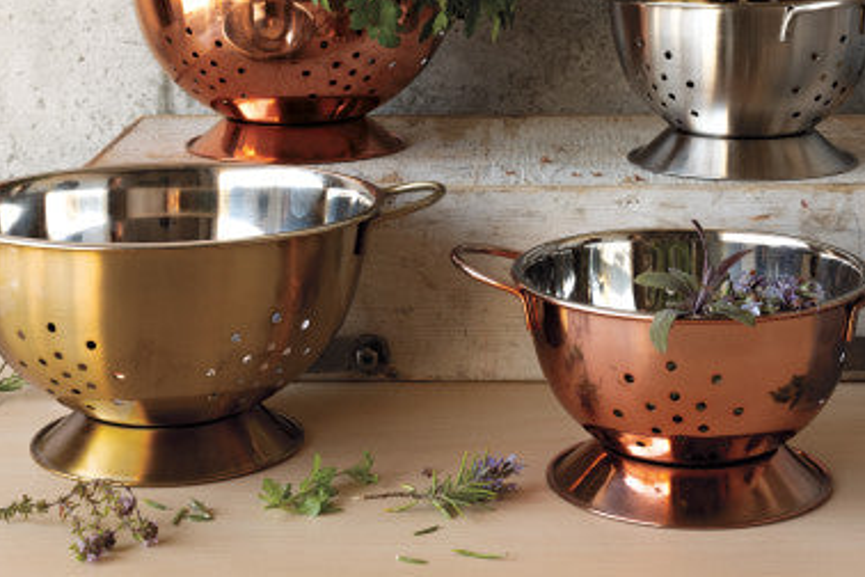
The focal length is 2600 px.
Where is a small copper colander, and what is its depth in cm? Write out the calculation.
Pixel: (701, 378)
Edge pixels: (454, 259), (829, 392)
Span in pixels = √((829 − 454)² + (392 − 259)²) = 398 px
Real span ≈ 24.2 cm
Depth = focal length × real span ÷ span in pixels = 2600 × 24.2 ÷ 398 = 158.1 cm
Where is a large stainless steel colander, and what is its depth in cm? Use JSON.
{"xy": [163, 303], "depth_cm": 158.4}
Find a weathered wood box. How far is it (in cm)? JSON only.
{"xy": [614, 191], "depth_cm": 183.5}
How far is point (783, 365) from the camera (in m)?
1.552
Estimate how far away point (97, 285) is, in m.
1.579
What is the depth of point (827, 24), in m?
1.842
